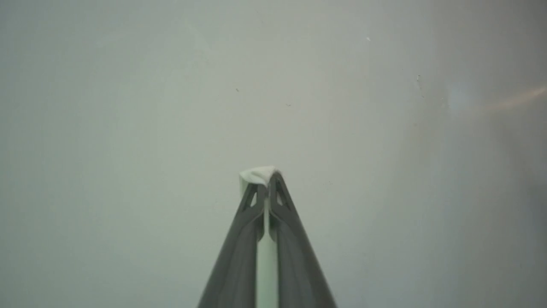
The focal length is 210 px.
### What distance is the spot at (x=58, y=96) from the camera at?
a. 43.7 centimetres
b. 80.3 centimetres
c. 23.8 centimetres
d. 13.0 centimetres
c

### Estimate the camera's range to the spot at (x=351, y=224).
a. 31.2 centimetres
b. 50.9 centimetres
a

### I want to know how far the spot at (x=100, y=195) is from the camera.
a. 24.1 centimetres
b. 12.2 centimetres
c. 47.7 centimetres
a

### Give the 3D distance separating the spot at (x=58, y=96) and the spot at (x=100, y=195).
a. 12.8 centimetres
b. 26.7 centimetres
a

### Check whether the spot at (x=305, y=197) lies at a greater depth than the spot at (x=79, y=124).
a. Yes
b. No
a

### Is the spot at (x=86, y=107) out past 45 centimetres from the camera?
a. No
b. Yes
a

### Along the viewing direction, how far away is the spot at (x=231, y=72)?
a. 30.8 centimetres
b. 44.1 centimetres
a

